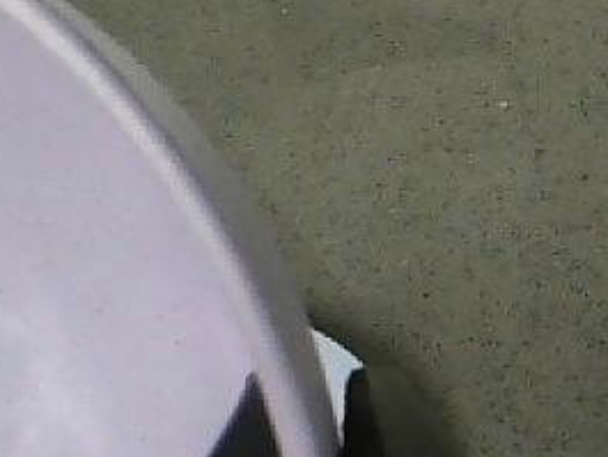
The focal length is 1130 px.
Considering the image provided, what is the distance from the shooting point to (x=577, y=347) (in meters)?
0.486

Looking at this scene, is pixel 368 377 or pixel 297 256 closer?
pixel 368 377

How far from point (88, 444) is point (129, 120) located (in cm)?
5.9

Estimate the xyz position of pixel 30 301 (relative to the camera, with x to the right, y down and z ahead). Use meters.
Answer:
(-0.035, 0.010, 0.147)

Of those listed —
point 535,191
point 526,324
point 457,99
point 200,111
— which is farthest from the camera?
point 200,111

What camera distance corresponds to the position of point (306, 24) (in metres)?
0.652

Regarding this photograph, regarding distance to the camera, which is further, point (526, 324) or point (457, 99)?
point (457, 99)

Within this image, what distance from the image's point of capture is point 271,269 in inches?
4.07

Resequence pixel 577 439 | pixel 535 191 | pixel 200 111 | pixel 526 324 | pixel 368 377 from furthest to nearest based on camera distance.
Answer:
pixel 200 111
pixel 535 191
pixel 526 324
pixel 577 439
pixel 368 377

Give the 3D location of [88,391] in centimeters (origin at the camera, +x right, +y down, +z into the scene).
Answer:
(-2.7, 2.1, 14.6)

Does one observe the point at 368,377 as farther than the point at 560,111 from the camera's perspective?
No

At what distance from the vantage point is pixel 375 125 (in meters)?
0.591

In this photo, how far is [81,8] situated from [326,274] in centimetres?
28.6

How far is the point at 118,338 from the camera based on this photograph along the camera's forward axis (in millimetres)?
140

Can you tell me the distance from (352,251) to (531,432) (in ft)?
0.422

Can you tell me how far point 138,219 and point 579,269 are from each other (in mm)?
405

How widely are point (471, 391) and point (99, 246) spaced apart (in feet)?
1.227

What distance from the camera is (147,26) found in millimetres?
694

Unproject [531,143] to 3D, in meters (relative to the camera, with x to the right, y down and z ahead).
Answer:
(0.113, -0.041, 0.553)

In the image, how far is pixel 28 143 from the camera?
0.429 feet

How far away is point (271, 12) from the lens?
666 millimetres

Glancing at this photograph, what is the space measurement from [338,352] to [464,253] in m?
0.085

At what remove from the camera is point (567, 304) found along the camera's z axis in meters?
0.498
